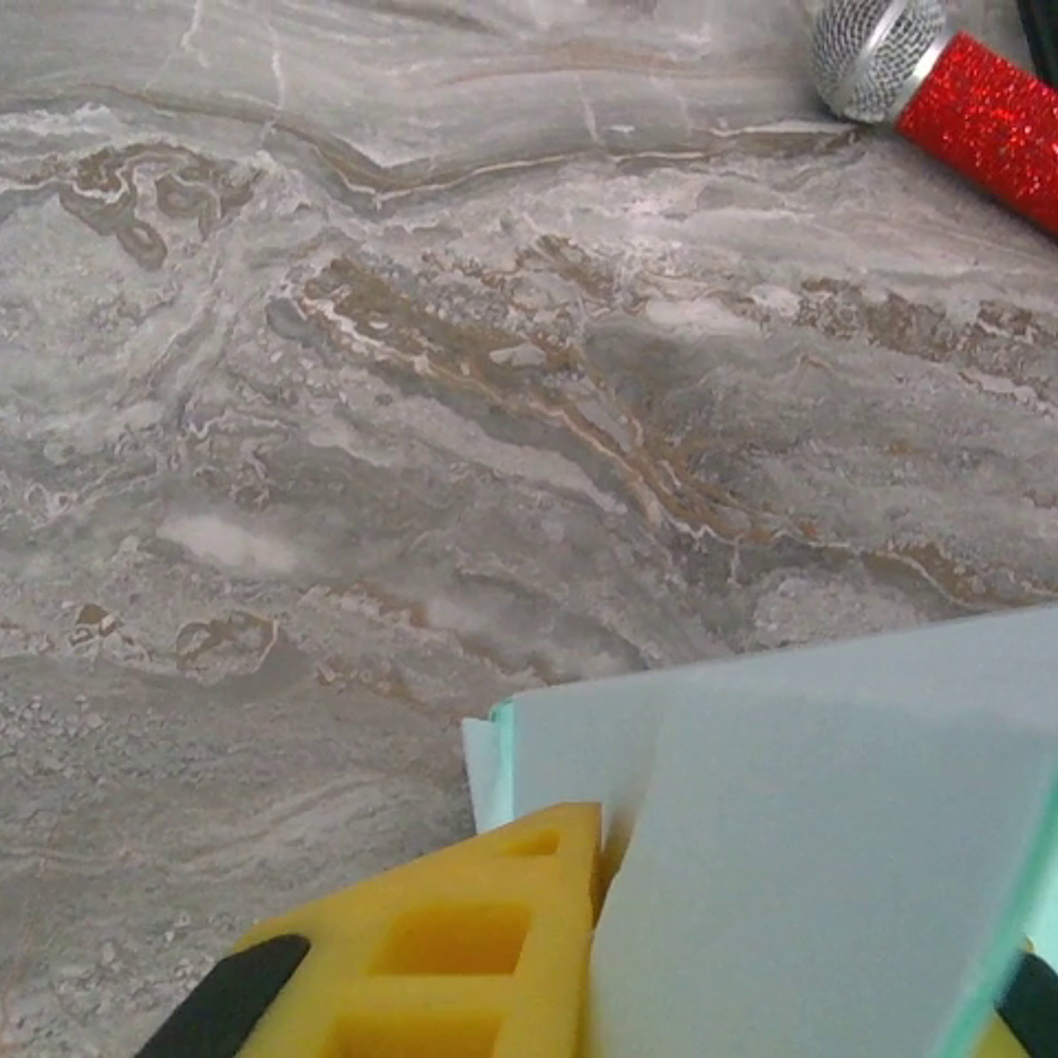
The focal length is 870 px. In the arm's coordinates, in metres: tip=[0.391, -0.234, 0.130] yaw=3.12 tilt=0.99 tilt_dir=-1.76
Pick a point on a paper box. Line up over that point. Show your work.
Paper box: at (973, 843)
Where the gripper would land: (626, 855)
Error right in the picture ~ 0.008 m
Error up in the picture ~ -0.007 m
Picture right, in the arm's axes = (cos(yaw), sin(yaw)) = (cos(3.12), sin(3.12)) = (-1.000, 0.022)
Picture up, in the arm's axes = (-sin(yaw), cos(yaw)) = (-0.022, -1.000)
Move = error right * picture right + error up * picture up = 0.008 * (-1.000, 0.022) + (-0.007) * (-0.022, -1.000) = (-0.008, 0.007) m
New position = tip + move = (0.391, -0.234) + (-0.008, 0.007) = (0.383, -0.227) m
Length of the move = sqrt((-0.008)**2 + 0.007**2) = 0.011 m
Lined up before the move (within 0.02 m)? 0.011 < 0.02, so yes
